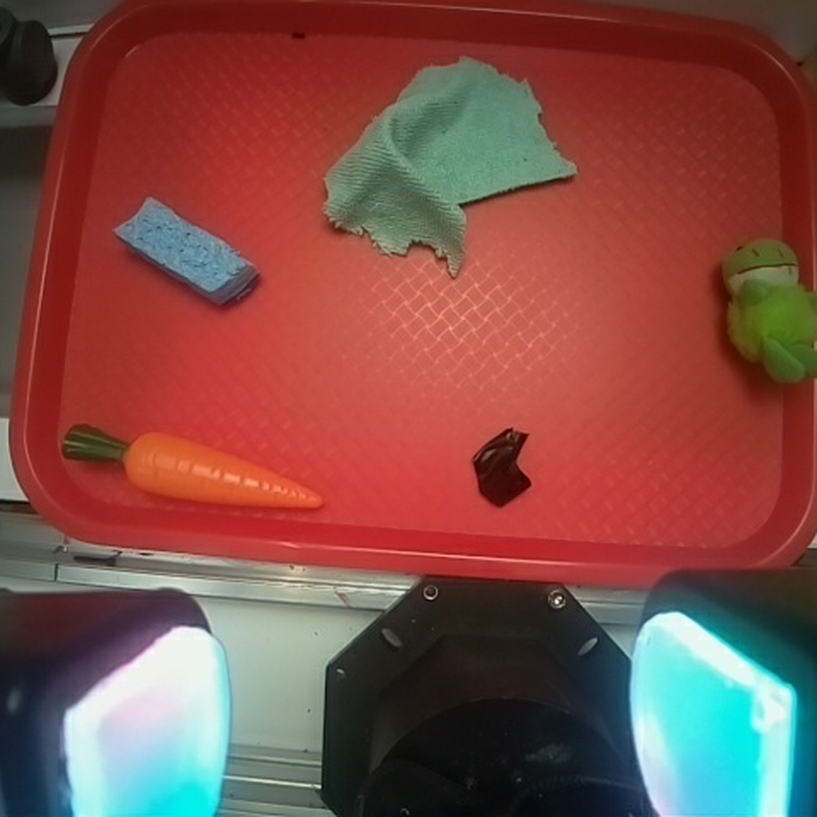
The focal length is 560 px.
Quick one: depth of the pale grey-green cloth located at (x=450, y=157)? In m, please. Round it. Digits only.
0.29

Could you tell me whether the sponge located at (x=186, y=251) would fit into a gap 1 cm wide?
No.

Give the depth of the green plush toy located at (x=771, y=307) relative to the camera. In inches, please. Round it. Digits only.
10

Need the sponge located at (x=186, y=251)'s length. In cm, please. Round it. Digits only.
7

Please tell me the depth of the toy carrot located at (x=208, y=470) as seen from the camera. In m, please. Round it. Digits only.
0.27

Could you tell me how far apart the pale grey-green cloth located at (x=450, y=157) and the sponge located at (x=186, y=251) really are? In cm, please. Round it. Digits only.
14

